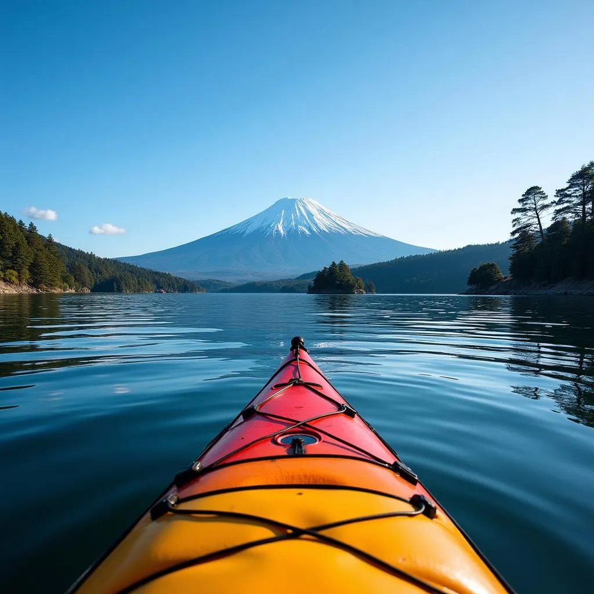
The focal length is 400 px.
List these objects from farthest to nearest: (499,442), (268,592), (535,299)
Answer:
(535,299) > (499,442) > (268,592)

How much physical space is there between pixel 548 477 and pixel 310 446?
316 centimetres

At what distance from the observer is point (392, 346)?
1413 cm

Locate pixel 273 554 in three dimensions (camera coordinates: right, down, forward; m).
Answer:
(-0.10, 1.15, 1.76)

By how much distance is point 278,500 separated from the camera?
2160mm

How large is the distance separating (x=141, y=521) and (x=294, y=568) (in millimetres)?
1053

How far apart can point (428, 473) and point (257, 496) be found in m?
2.85

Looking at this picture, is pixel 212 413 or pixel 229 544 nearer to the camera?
pixel 229 544

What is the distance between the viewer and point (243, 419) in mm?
3895

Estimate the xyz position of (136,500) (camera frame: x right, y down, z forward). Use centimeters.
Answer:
(-153, 195, 378)

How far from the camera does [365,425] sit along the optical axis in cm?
392

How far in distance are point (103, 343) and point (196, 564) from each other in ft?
46.5

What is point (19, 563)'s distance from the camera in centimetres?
290

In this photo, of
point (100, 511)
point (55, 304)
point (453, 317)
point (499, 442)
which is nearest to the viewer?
point (100, 511)

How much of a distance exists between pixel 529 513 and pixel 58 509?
14.2 ft

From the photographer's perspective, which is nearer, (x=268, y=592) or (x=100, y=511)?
(x=268, y=592)

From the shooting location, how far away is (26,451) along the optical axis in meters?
4.98

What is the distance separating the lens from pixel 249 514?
2041 millimetres

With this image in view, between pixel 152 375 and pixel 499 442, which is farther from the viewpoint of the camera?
pixel 152 375

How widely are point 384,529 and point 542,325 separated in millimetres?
20779

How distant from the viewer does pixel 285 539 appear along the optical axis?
73.8 inches

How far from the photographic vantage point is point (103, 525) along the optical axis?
338 cm

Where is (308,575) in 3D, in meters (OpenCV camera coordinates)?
(0.05, 1.15, 1.64)
